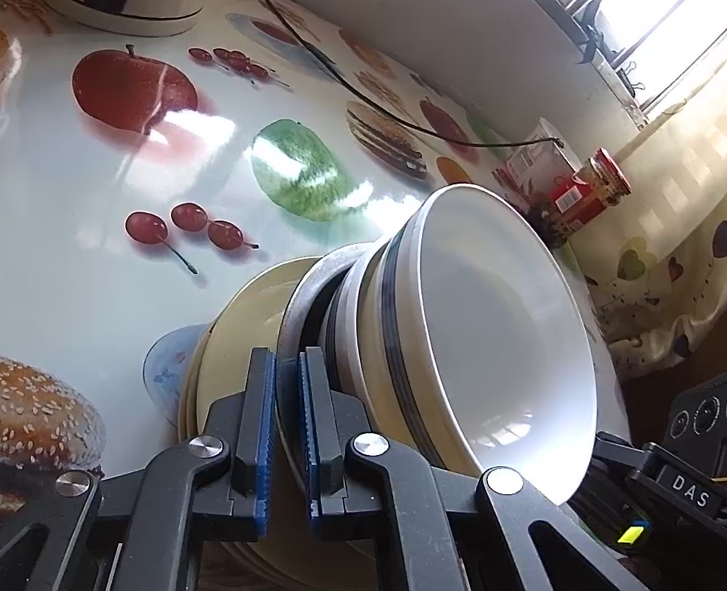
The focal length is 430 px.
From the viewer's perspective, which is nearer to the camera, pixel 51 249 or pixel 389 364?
pixel 389 364

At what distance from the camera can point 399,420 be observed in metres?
0.103

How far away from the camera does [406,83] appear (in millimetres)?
491

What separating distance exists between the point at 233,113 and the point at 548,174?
0.416 meters

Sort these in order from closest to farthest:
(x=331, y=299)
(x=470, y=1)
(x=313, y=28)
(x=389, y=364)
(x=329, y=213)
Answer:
(x=389, y=364), (x=331, y=299), (x=329, y=213), (x=313, y=28), (x=470, y=1)

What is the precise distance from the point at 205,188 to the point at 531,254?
166 mm

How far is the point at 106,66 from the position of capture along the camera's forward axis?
0.665 ft

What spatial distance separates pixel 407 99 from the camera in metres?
0.463

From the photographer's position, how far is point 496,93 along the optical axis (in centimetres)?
58.2

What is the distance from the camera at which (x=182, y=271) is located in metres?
0.184

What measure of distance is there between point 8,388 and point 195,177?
0.480 feet

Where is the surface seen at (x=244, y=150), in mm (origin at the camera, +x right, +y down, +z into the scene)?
(-72, -89, 247)

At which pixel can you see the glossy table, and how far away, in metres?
(7, 238), 0.131 metres

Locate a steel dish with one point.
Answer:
[308, 287]

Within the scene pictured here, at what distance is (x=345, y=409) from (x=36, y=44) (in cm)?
27.3

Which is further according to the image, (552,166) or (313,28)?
(552,166)

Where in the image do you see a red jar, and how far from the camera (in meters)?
(596,188), 0.445 meters

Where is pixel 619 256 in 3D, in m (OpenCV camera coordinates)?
(0.427, -0.050, 0.620)

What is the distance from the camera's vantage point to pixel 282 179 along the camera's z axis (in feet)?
0.840

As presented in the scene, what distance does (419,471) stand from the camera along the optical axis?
0.075m
